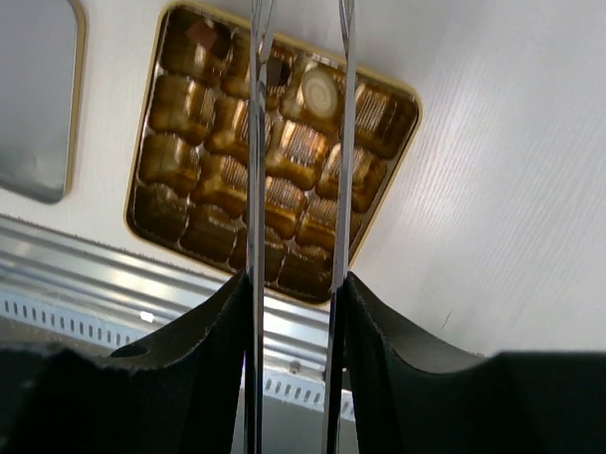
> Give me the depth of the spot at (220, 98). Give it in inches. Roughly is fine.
Roughly 10 inches from the viewpoint.
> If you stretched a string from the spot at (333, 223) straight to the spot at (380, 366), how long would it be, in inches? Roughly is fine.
My estimate is 10 inches.
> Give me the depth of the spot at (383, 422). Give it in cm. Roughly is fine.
6 centimetres or so.
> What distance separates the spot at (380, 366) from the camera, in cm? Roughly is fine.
The camera is 7 centimetres from the spot at (380, 366).
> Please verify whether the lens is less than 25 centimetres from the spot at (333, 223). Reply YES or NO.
NO
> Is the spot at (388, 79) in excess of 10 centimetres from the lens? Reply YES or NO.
YES
